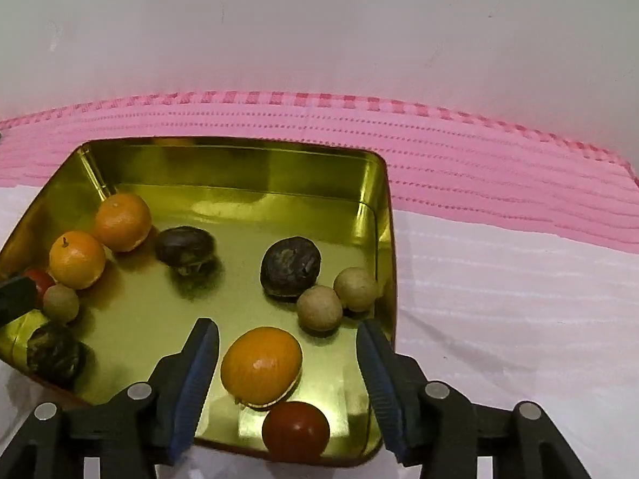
Seen from the camera, the cloth at column 539, row 287 lies at a depth of 18.9 cm.
The distance from the camera to the red fruit at column 40, row 278 is 17.9 cm.
As the crow flies, the dark wrinkled fruit at column 293, row 260 to the cloth at column 539, row 287 is 18.1 cm.
